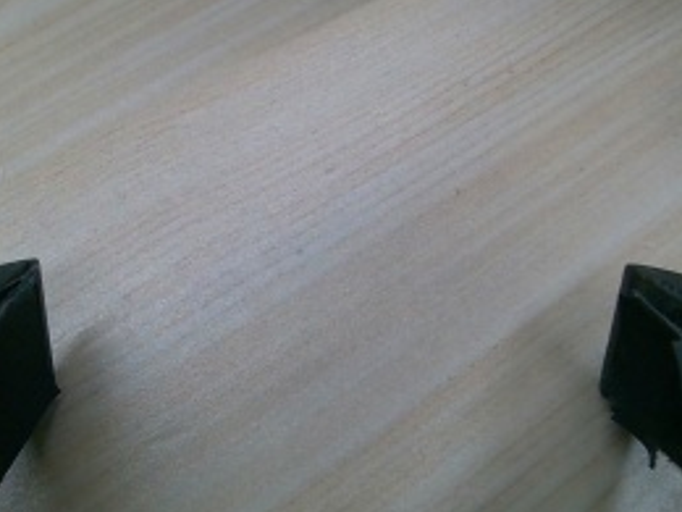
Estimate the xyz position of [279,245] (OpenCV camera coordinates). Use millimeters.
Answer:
(-12, -2, 108)

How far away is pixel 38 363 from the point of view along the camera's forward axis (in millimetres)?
76

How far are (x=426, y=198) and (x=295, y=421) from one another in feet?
0.166

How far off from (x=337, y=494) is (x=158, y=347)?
1.51 inches

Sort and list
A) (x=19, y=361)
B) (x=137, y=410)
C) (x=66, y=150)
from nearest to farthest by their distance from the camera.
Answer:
(x=19, y=361), (x=137, y=410), (x=66, y=150)

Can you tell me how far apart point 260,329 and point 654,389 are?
59mm

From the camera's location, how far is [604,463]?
9.7 cm

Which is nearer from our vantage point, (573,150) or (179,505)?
(179,505)

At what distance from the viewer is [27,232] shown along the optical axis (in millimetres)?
104

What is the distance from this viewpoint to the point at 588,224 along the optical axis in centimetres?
11.7

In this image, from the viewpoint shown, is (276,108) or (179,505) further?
(276,108)

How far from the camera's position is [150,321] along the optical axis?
0.099 m

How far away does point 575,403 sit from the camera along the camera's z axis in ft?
0.331

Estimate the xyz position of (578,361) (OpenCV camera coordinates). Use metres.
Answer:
(0.041, 0.018, 0.104)

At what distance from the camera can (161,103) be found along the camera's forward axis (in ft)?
0.392

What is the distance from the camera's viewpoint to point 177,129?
0.117m

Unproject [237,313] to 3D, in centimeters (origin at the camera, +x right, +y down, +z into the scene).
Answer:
(-1.9, 1.0, 10.1)

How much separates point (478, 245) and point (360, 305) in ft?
0.086

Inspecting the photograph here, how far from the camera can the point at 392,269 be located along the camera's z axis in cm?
10.8

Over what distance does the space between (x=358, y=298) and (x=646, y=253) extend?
5.6 centimetres

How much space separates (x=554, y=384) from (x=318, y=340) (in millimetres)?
41

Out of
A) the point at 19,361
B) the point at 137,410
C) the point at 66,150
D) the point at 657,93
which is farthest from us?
the point at 657,93
